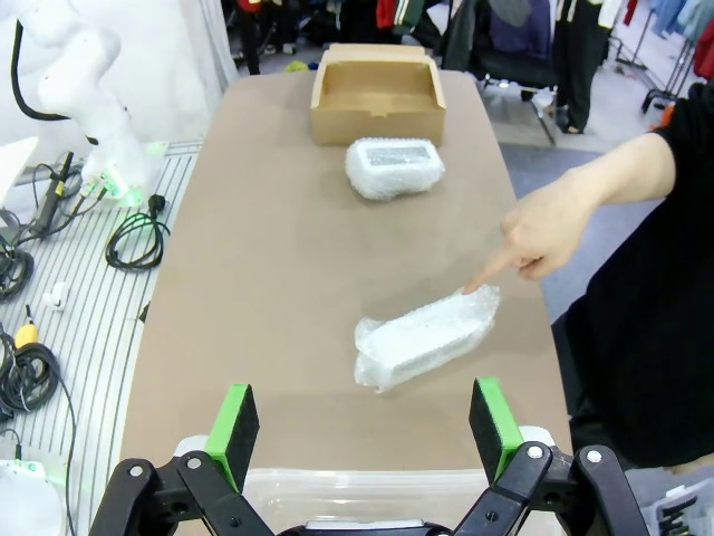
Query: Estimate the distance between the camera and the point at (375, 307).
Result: 0.562 m
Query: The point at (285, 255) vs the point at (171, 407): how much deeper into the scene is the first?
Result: 0.130 m
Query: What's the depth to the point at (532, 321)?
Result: 0.545 m
